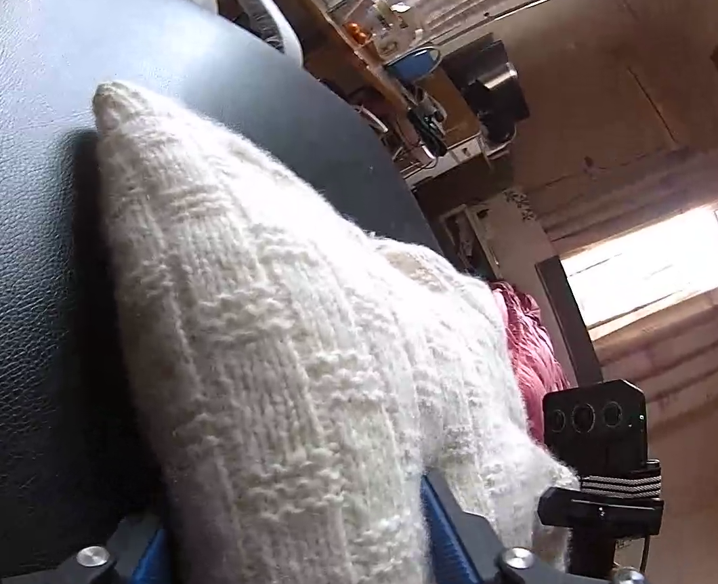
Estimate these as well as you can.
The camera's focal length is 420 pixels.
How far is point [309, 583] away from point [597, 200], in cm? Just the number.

300.3

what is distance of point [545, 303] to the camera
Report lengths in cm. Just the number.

262.9

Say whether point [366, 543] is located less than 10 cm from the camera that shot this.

yes

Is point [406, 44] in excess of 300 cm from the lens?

no

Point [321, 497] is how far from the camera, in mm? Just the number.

81

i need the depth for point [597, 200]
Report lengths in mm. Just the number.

2481

